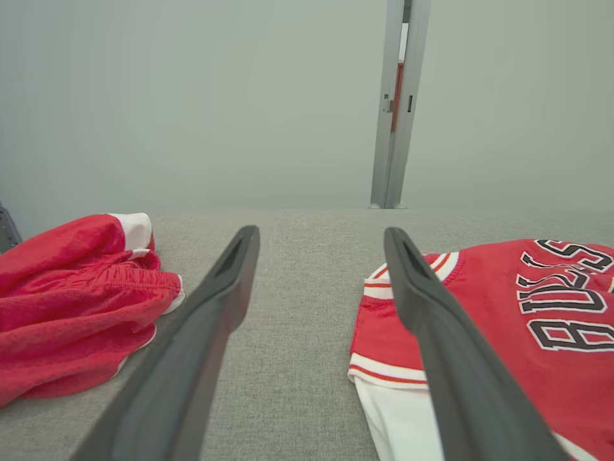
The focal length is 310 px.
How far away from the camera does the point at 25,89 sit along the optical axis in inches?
25.37

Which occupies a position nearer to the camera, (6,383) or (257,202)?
(6,383)

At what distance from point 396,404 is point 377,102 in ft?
1.992

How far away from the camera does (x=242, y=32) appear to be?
597 mm

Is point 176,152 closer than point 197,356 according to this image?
No

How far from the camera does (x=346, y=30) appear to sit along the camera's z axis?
23.41 inches

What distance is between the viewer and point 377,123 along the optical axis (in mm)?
682

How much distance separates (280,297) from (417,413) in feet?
0.477

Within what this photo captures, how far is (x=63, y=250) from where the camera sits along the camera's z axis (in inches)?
10.48

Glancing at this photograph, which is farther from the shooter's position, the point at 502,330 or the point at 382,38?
the point at 382,38

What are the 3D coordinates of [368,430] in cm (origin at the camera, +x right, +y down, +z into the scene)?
(3.8, 12.6, 19.6)

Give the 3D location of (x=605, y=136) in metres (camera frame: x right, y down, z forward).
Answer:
(0.691, -0.218, 0.682)

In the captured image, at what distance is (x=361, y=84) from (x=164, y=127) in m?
0.442

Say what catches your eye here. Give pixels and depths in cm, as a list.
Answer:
- jersey (572,346): 21.5 cm

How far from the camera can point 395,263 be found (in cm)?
9.4

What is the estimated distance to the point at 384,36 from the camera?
23.56 inches

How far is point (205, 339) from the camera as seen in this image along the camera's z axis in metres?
0.069

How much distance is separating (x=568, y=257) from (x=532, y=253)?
0.033 metres
